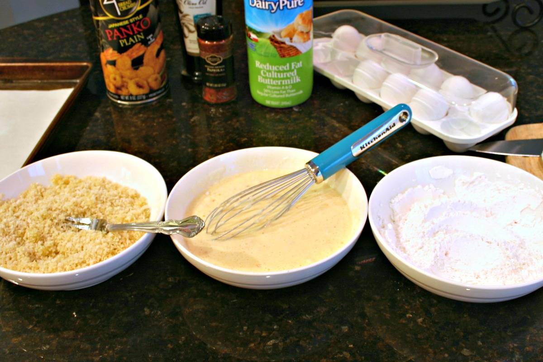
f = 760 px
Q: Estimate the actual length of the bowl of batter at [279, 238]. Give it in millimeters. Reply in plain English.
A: around 207 millimetres
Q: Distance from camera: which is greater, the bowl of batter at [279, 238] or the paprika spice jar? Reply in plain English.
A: The paprika spice jar is the farther one.
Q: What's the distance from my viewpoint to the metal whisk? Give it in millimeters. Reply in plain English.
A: Roughly 840 millimetres from the viewpoint.
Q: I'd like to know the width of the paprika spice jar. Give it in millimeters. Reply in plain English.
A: Close to 40 millimetres.
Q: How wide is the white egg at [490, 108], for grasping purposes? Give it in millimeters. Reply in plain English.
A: That'd be about 49 millimetres.
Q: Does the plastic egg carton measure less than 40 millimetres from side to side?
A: nope
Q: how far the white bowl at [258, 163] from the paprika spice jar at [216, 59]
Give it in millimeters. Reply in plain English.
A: It comes to 166 millimetres.
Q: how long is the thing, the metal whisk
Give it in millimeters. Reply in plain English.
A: Around 256 millimetres, longest side.
